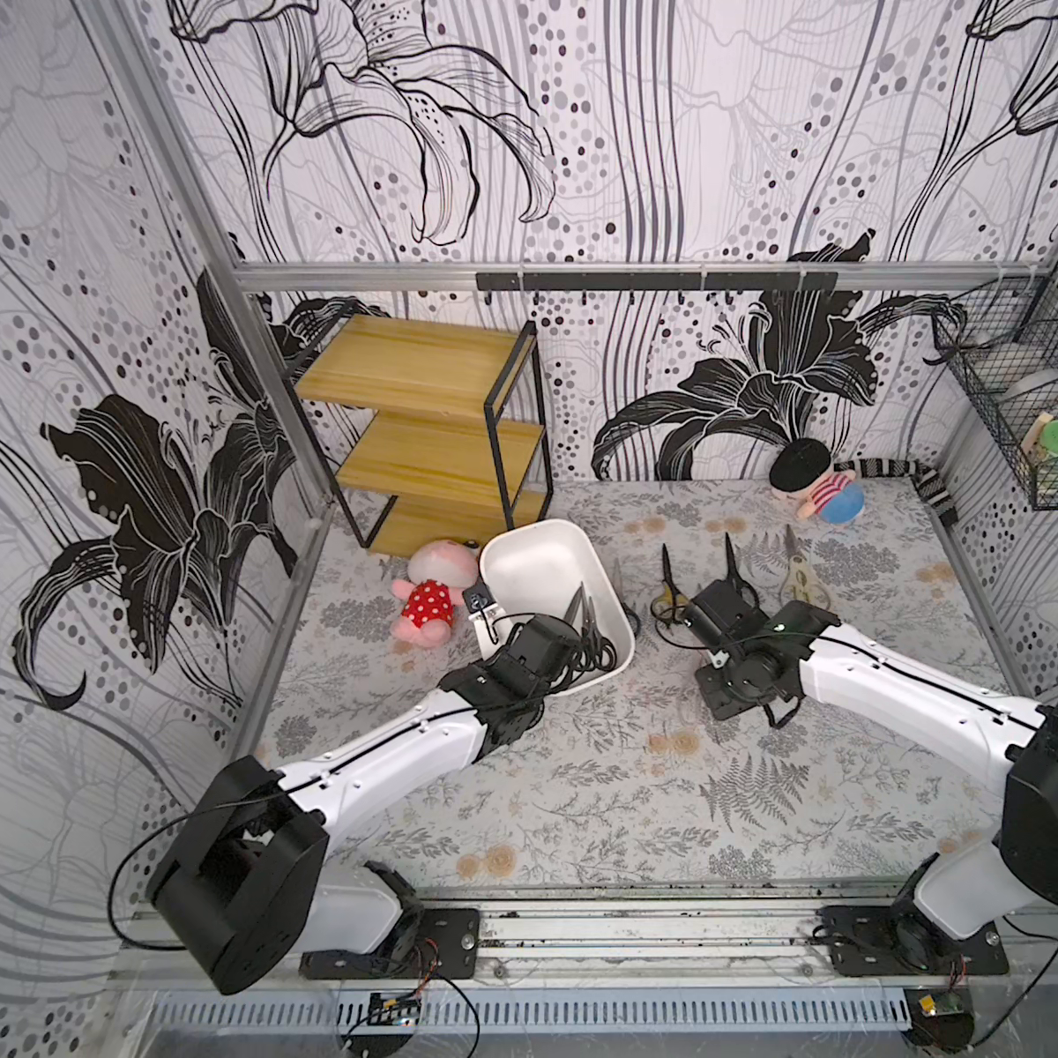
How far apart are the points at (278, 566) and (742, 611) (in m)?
0.846
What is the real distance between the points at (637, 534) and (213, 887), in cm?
83.4
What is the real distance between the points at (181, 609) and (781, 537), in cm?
93.6
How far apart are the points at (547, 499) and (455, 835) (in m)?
0.595
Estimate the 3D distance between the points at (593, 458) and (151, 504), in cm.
70.8
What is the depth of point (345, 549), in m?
1.144
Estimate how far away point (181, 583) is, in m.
0.861
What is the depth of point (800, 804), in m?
0.857
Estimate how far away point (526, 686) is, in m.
0.656
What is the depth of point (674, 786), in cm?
87.5
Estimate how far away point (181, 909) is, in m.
0.435
